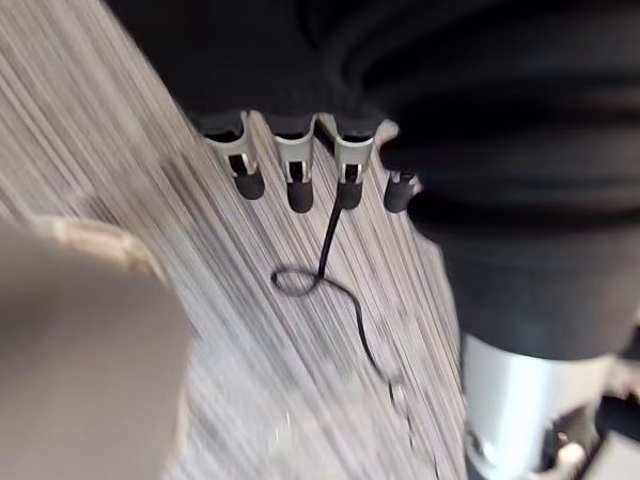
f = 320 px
**Question:** Guess how far the surface at column 96, row 163 is from the lens. Round it.
**Answer:** 44 centimeters.

**Question:** Need to know the nearer one: the surface at column 250, row 312 or the surface at column 172, row 133.
**Answer:** The surface at column 172, row 133.

**Question:** What is the distance between the camera and the surface at column 252, row 443? Round it.
**Answer:** 64 centimeters.

**Question:** Check whether the distance from the camera to the surface at column 340, row 391 exceeds 30 centimeters. (Y/N)
**Answer:** Y.

**Question:** What is the distance between the camera and the surface at column 566, row 421? Round it.
**Answer:** 7 centimeters.

**Question:** Could you work out the distance between the surface at column 340, row 391 and the surface at column 172, row 133? Round it.
**Answer:** 60 centimeters.

**Question:** Depth reading at the surface at column 74, row 173? Round it.
**Answer:** 43 centimeters.

